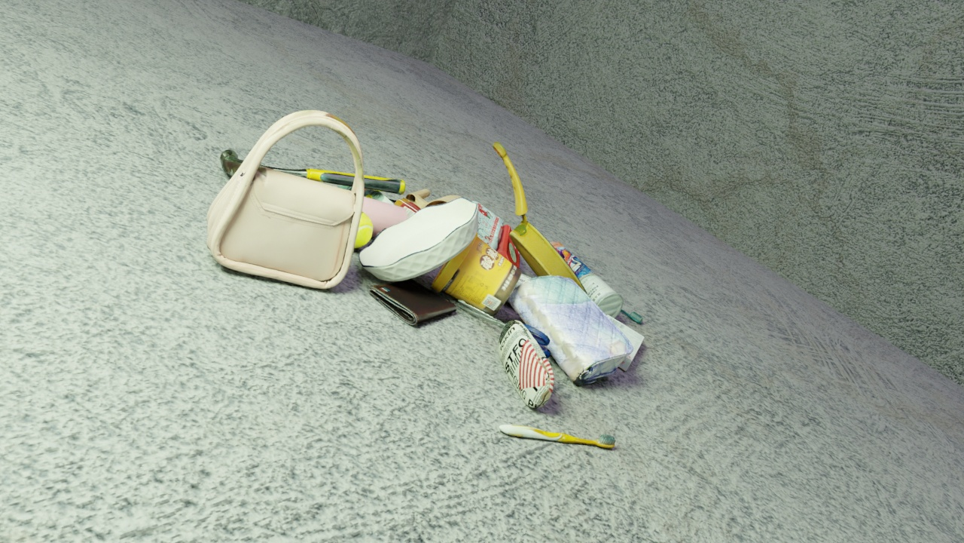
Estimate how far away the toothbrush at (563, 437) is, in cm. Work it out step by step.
Opposite edges: (499, 429), (615, 442)
Real size across the view ~ 15.2 cm
Size in the image = sqrt((615 - 499)**2 + (442 - 429)**2) = 117 px
Focal length ~ 690 px
Depth = focal length * real size / size in the image = 690 * 15.2 / 117 = 89.6 cm
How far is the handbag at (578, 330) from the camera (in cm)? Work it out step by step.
Opposite edges: (528, 278), (609, 375)
Real size across the view ~ 20.8 cm
Size in the image = sqrt((609 - 528)**2 + (375 - 278)**2) = 126 px
Depth = focal length * real size / size in the image = 690 * 20.8 / 126 = 113.9 cm
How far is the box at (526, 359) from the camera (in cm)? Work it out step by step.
Opposite edges: (504, 326), (547, 401)
Real size across the view ~ 12.4 cm
Size in the image = sqrt((547 - 504)**2 + (401 - 326)**2) = 86 px
Depth = focal length * real size / size in the image = 690 * 12.4 / 86 = 99.5 cm
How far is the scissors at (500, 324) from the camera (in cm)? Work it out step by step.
Opposite edges: (457, 300), (550, 353)
Real size across the view ~ 17.2 cm
Size in the image = sqrt((550 - 457)**2 + (353 - 300)**2) = 107 px
Depth = focal length * real size / size in the image = 690 * 17.2 / 107 = 110.9 cm
